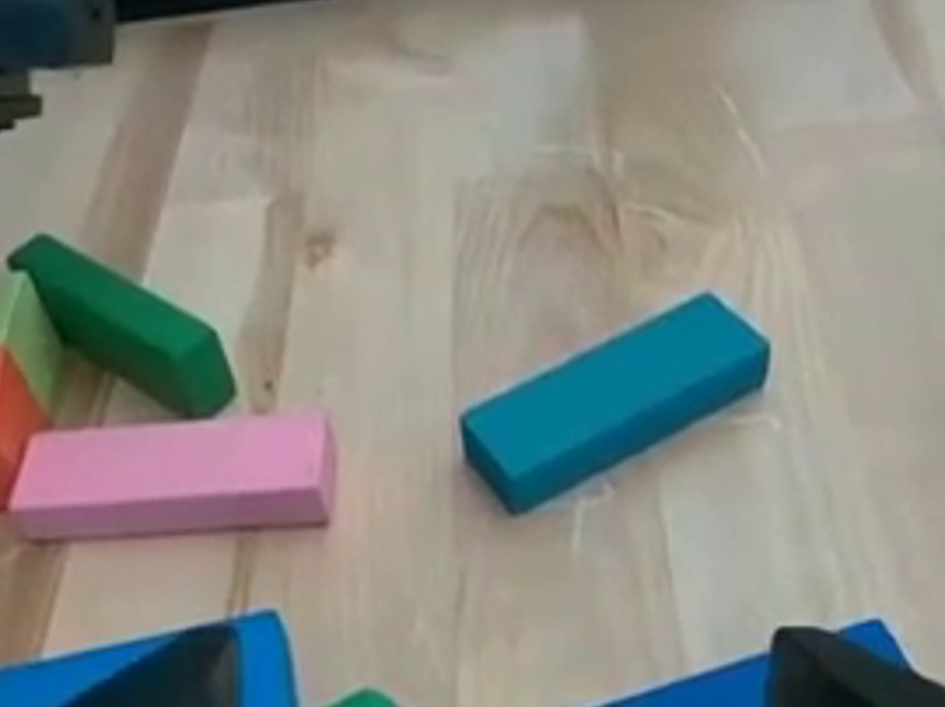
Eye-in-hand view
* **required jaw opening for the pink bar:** 2.6 cm.
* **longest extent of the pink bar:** 7.8 cm.
